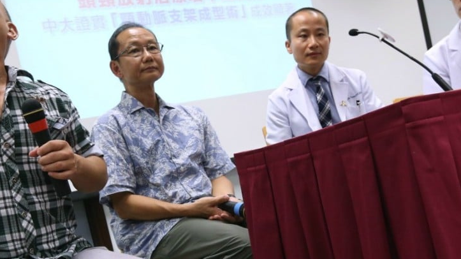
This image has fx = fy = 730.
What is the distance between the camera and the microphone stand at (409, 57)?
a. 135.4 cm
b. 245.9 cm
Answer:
b.
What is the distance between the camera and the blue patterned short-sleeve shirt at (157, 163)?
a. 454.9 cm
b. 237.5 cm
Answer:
b.
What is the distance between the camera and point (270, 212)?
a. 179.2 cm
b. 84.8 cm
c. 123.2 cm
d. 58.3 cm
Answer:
a.
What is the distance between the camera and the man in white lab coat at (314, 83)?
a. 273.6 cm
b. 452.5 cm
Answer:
a.
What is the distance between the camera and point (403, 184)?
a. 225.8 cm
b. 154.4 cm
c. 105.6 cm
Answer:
b.
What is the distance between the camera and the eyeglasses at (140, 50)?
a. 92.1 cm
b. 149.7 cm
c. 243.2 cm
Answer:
c.
